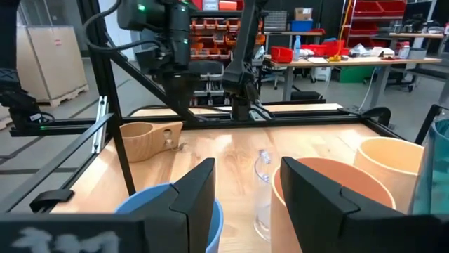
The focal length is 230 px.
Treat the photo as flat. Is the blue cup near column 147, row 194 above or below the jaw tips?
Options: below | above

below

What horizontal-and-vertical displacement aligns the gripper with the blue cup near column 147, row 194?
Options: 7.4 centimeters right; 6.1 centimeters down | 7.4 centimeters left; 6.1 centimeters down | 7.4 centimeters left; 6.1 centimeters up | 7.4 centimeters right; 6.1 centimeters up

7.4 centimeters left; 6.1 centimeters down

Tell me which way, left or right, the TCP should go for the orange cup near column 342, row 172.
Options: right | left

right

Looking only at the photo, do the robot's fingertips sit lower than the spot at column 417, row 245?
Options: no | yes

no

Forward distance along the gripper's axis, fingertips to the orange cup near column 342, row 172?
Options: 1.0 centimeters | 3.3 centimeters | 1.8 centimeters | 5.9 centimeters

5.9 centimeters

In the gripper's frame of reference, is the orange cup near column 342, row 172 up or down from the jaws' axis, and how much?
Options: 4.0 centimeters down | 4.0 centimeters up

4.0 centimeters down

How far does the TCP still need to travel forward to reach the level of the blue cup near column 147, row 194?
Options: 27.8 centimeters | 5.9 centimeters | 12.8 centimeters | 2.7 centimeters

5.9 centimeters

